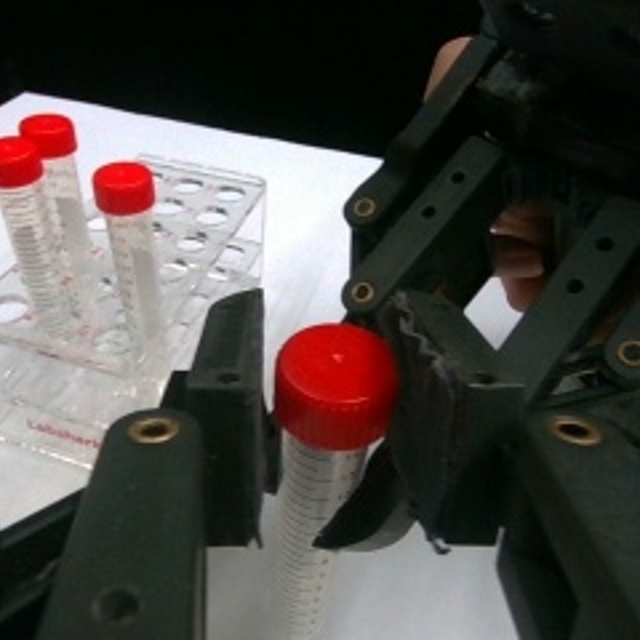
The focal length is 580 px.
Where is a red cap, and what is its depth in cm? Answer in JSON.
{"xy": [334, 366], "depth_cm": 9.0}
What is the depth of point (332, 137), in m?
0.94
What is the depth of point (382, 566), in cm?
22.9
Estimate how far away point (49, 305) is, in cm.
23.4
